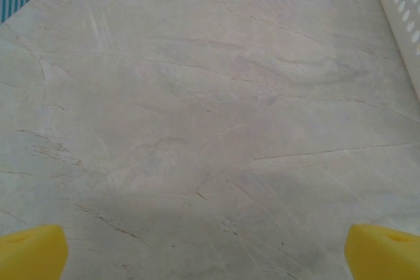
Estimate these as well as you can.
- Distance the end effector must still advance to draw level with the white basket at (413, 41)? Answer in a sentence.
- To be level with the white basket at (413, 41), the gripper must still advance 14.8 cm.
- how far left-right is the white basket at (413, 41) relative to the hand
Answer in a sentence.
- The sideways correction needed to align the end effector with the white basket at (413, 41) is 15.6 cm right.
